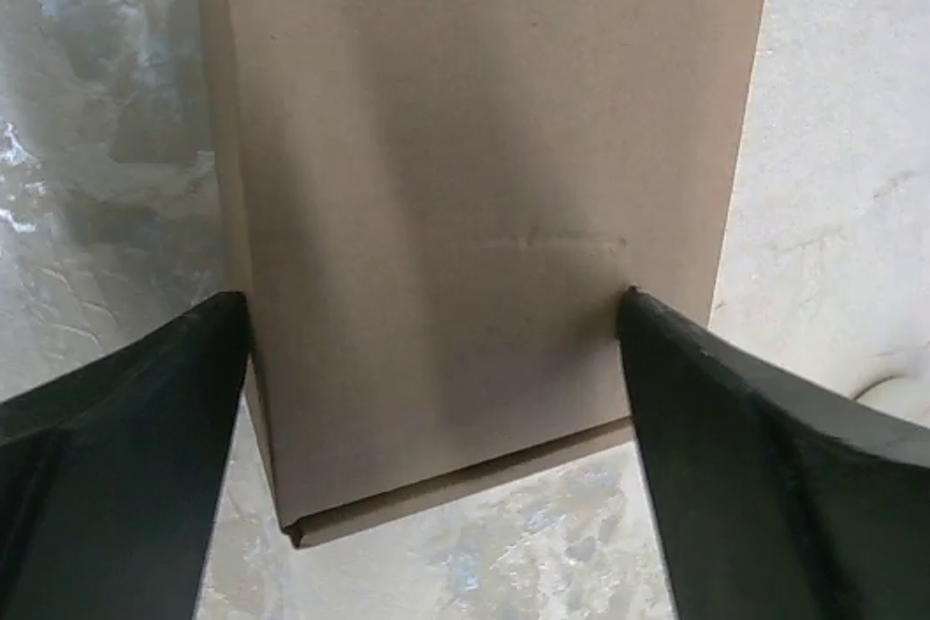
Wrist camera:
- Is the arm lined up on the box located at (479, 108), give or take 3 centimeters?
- Nope
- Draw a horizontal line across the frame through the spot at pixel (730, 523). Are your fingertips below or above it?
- Above
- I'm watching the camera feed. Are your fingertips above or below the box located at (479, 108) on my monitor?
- Below
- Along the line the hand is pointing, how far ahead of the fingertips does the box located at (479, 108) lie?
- 6 millimeters
